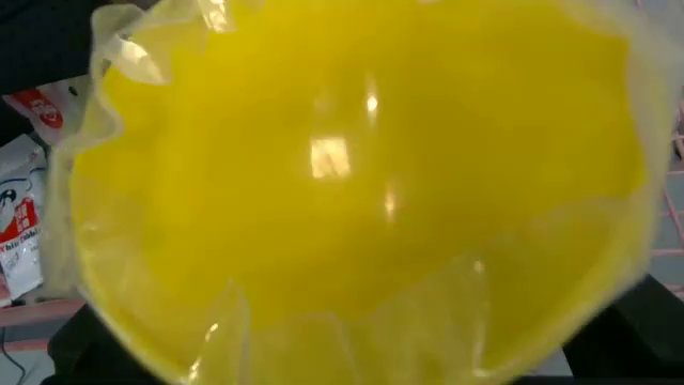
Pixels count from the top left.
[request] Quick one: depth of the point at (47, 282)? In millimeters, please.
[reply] 526 mm
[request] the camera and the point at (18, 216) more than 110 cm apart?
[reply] No
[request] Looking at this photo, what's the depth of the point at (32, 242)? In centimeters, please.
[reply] 52.4 cm
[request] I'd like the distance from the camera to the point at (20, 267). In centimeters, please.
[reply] 53.8 cm
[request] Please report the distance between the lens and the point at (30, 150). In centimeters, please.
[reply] 55.1 cm
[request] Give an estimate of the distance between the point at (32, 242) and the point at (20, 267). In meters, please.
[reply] 0.051 m
